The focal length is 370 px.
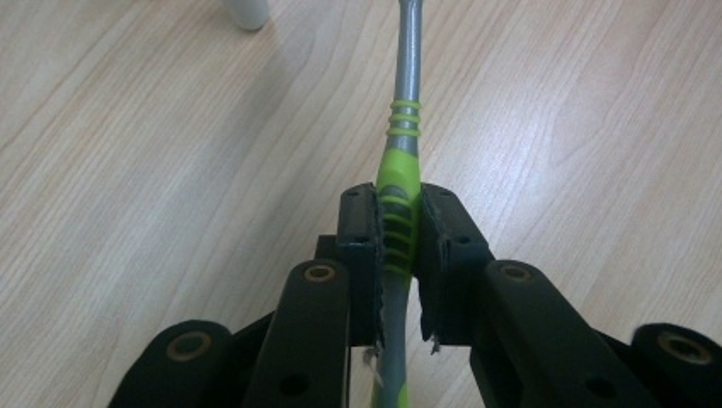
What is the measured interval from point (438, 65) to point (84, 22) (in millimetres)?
165

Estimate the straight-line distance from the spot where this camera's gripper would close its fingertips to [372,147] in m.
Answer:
0.070

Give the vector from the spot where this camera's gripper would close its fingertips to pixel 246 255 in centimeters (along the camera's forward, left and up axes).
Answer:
(5.5, 6.2, -1.6)

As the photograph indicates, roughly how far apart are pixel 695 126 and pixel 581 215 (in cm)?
7.6

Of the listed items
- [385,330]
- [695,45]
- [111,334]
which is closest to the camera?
[385,330]

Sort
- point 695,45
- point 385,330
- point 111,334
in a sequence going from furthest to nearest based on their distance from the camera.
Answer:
point 695,45 → point 111,334 → point 385,330

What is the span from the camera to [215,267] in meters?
0.167

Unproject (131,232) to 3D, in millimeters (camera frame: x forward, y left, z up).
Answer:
(166, 103, -12)

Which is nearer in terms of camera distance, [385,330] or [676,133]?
[385,330]

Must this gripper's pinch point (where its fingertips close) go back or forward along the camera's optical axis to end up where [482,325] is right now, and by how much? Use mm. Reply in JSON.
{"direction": "back", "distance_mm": 38}

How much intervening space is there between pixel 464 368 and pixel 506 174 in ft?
0.306

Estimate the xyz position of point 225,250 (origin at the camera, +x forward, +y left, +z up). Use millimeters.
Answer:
(168, 62, -21)

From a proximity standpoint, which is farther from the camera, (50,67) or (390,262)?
(50,67)

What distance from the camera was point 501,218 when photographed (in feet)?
0.575

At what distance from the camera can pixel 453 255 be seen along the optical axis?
0.253 feet

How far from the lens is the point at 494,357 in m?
0.070

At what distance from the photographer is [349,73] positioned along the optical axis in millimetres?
175

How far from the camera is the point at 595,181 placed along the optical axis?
0.587ft

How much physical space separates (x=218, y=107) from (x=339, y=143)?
5.8 cm

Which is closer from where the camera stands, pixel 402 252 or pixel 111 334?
pixel 402 252

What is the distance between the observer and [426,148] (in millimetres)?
175

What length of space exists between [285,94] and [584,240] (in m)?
0.159

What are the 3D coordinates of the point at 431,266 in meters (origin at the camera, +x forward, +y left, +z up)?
(0.085, -0.016, -0.014)

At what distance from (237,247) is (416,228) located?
0.100 m

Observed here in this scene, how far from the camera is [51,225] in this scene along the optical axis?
0.538 feet

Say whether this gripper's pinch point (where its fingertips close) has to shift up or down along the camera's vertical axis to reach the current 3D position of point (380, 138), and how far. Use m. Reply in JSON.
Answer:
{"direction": "up", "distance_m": 0.038}

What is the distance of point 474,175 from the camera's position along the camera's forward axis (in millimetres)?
176
